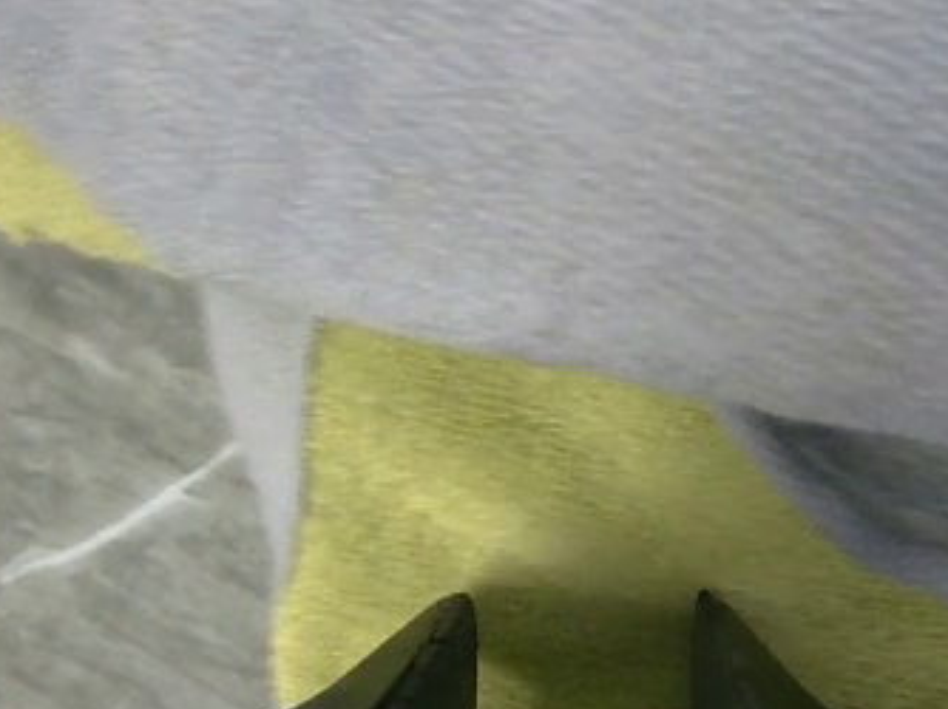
the yellow towel at 574,497 distance (gripper tips) (cm):
2.1
